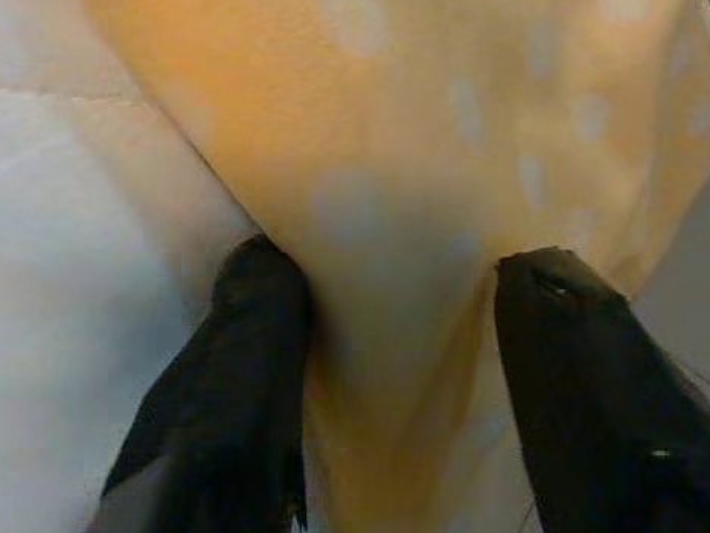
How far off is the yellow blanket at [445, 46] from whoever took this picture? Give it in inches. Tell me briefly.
The z-distance from the camera to the yellow blanket at [445, 46] is 3.5 inches.
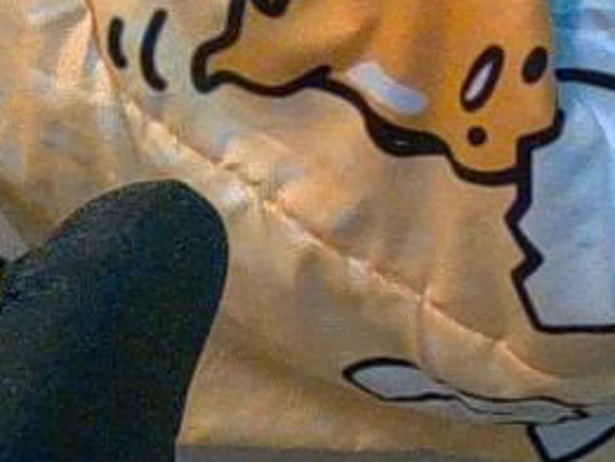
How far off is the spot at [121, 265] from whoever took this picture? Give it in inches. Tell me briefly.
The z-distance from the camera to the spot at [121, 265] is 3.2 inches.
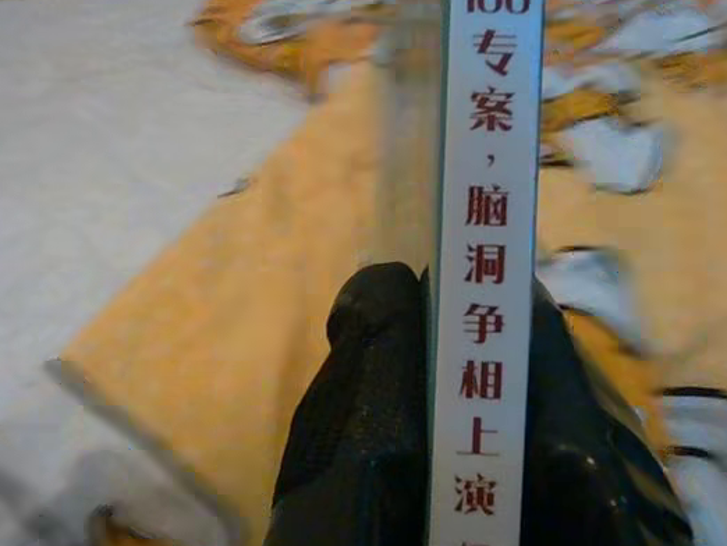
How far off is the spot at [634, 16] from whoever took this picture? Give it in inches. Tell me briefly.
The z-distance from the camera to the spot at [634, 16] is 29.4 inches.
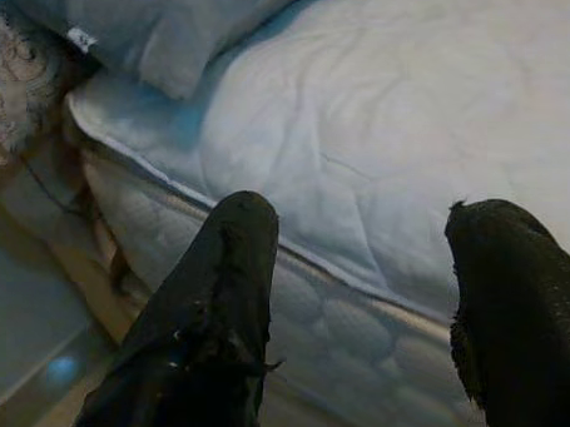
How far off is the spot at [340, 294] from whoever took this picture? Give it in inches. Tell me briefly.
The z-distance from the camera to the spot at [340, 294] is 18.0 inches.
